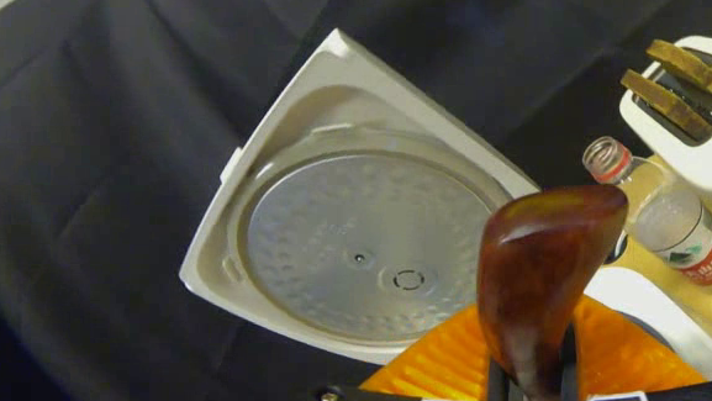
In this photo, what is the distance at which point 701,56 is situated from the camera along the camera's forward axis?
22.9 centimetres

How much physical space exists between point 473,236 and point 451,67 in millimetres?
365

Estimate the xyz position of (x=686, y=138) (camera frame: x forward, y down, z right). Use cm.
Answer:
(21.5, -4.4, 24.1)

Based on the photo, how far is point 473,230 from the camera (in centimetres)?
22.4

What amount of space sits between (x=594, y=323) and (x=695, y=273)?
237 mm

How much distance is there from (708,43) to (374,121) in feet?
1.042

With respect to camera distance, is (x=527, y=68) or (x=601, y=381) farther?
(x=527, y=68)

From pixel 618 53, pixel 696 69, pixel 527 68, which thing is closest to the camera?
pixel 696 69

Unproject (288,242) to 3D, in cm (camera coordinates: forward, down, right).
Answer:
(24.5, 3.0, -4.3)

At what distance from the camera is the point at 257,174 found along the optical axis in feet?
0.717

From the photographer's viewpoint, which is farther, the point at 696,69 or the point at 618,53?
the point at 618,53

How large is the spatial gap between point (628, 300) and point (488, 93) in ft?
1.295

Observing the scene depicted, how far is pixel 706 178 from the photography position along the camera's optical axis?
0.181 meters

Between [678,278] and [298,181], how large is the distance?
0.386 metres

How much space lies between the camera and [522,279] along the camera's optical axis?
0.073m

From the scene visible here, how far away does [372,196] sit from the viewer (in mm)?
217

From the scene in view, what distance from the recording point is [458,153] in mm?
198

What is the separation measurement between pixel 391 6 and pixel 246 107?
1.230 ft

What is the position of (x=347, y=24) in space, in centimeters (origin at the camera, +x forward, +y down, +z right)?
(53.4, -28.3, -3.0)

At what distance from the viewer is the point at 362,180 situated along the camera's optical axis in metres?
0.212

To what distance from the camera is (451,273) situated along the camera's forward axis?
0.804 ft

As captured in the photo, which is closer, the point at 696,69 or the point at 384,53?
the point at 696,69

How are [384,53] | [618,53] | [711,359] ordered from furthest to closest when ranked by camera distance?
[384,53]
[618,53]
[711,359]
